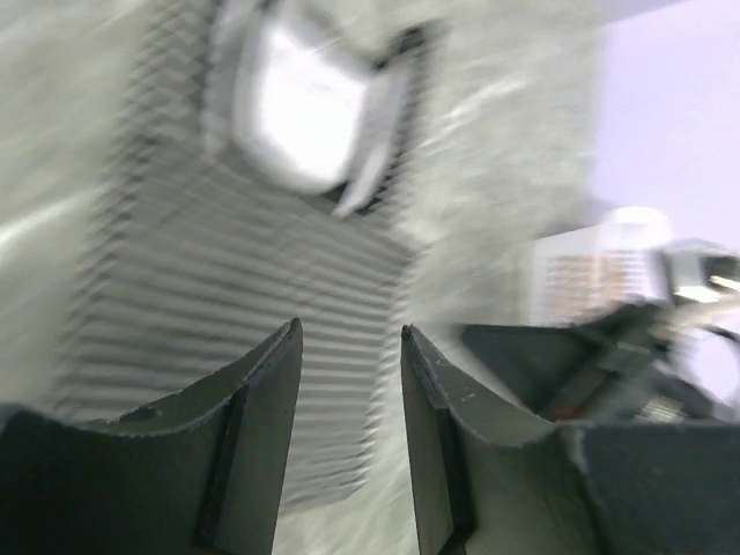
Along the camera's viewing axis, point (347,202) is 32.8cm out.
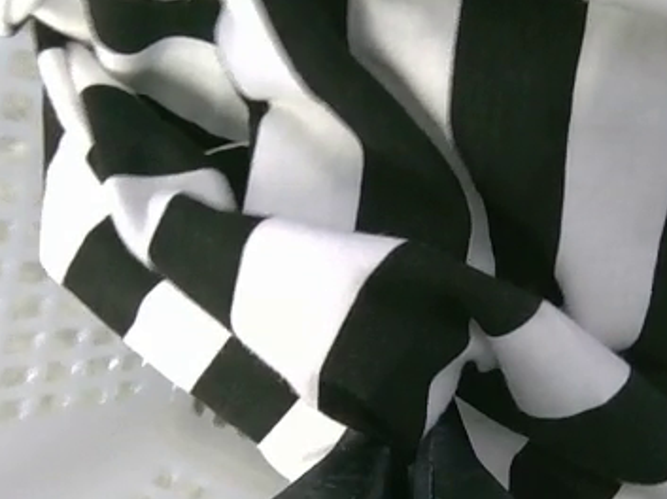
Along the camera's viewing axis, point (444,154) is 12.9cm out.
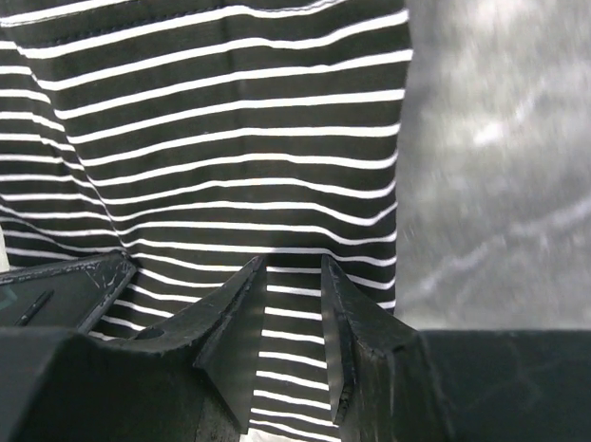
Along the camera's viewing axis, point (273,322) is 16.3cm out.
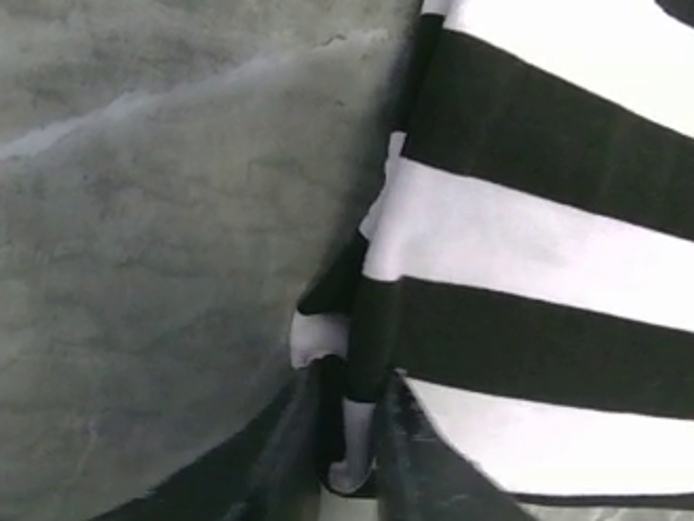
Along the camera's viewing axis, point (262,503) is 8.5cm out.
